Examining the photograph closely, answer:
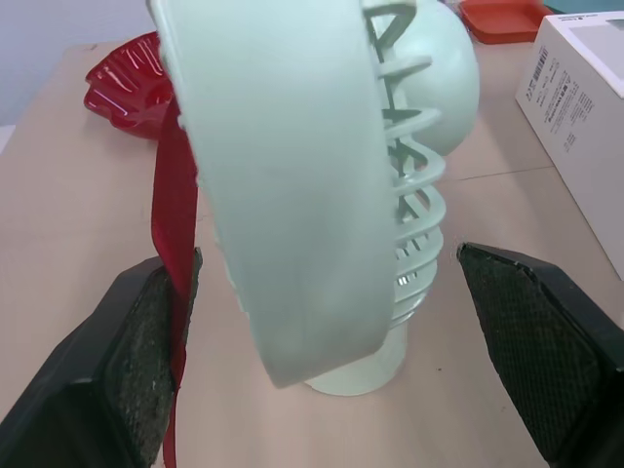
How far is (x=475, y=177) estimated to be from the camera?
33.9 centimetres

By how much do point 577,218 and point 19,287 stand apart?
1.435 ft

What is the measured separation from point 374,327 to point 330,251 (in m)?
0.023

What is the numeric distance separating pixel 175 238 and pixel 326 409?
186mm

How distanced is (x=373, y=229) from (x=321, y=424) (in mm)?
194

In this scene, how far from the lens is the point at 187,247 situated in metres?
0.078

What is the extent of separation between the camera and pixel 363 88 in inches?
2.17

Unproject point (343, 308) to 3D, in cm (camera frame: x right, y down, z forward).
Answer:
(0.5, 1.3, 6.7)

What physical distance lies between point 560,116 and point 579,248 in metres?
0.122

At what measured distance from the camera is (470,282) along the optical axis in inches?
3.87

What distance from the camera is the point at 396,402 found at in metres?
0.225

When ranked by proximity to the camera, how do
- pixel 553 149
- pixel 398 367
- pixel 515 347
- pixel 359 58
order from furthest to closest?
pixel 553 149
pixel 398 367
pixel 515 347
pixel 359 58

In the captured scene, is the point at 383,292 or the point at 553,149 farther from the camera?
the point at 553,149

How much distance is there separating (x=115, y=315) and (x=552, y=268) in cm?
8.0

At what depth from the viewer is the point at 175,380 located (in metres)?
0.079

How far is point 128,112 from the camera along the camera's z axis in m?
0.408

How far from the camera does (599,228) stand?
0.940 ft

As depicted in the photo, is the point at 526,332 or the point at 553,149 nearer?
the point at 526,332

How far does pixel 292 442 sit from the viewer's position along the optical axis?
0.706 feet

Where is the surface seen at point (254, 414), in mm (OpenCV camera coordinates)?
(-34, 107, 225)

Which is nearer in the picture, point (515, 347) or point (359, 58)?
point (359, 58)

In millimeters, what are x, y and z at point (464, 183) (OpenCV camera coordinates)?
(133, -44, 335)

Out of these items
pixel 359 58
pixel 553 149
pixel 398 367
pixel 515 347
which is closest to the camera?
pixel 359 58
